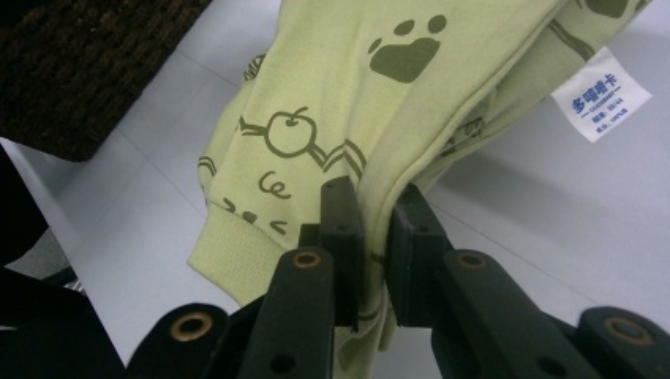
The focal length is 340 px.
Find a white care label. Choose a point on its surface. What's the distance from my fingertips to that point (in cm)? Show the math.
Where the fingertips would meet: pixel (361, 209), depth ≈ 11.2 cm
White care label: pixel (601, 93), depth ≈ 17.0 cm
Ahead = object depth − fingertip depth = 17.0 − 11.2 = 5.8 cm
Right of the fingertips ≈ 12.4 cm
Down from the fingertips ≈ -5.4 cm
Total distance = √(ahead² + right² + down²) = √(5.8² + 12.4² + (-5.4)²) = 14.7 cm
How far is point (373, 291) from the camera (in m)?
0.089
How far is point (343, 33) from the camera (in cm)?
12.7
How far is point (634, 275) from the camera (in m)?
0.142
